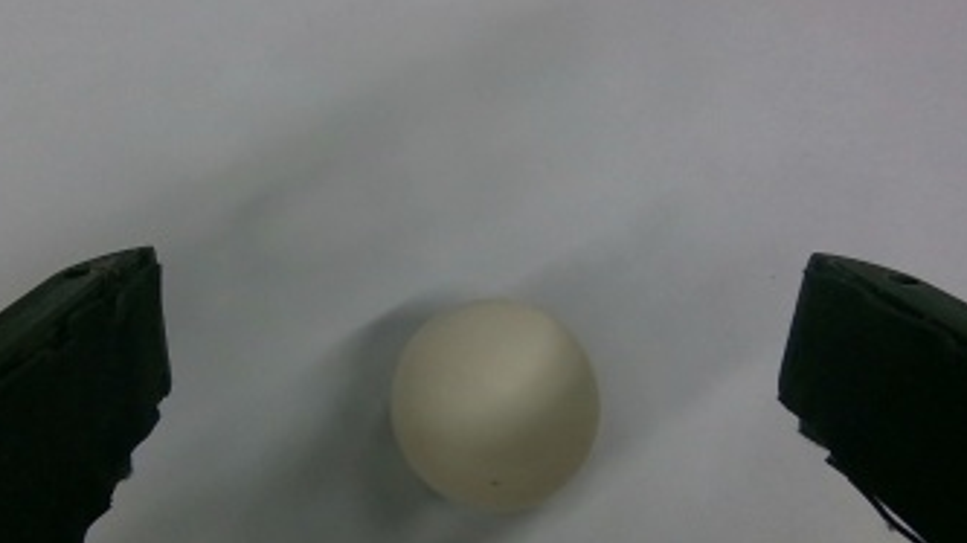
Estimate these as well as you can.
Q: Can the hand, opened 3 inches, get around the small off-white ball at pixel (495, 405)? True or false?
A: true
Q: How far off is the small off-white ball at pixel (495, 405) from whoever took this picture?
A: 10.6 centimetres
